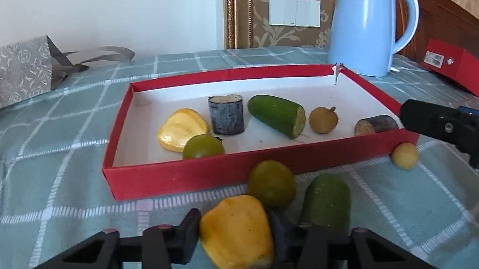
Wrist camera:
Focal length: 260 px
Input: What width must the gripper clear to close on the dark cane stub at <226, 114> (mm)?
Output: Approx. 34 mm.
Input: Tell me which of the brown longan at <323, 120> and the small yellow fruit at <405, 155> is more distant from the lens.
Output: The brown longan.
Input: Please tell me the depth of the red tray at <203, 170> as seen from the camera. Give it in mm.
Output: Approx. 184 mm.
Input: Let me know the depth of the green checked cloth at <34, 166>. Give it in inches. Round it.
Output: Approx. 9 in.
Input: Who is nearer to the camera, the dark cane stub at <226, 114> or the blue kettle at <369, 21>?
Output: The dark cane stub.
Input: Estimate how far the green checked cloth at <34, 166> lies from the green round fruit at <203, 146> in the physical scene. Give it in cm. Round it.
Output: Approx. 20 cm.
